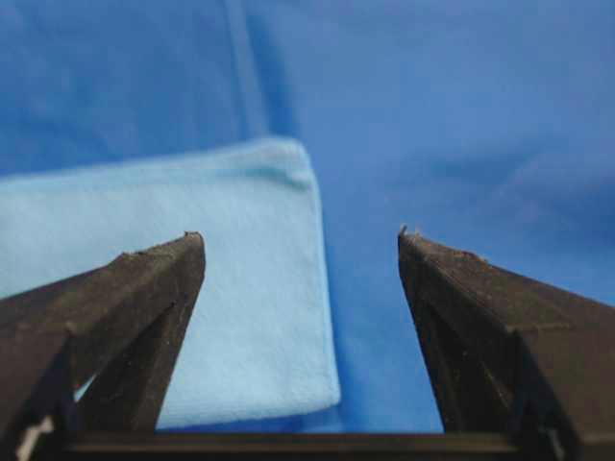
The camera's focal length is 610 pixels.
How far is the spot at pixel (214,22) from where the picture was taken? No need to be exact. 15 inches.
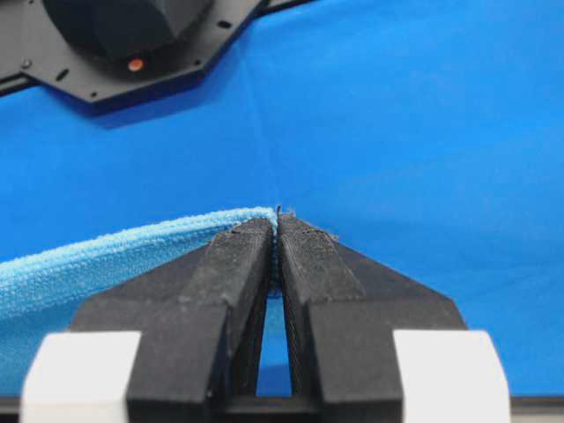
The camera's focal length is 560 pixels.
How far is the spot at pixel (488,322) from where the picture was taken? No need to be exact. 10 inches.
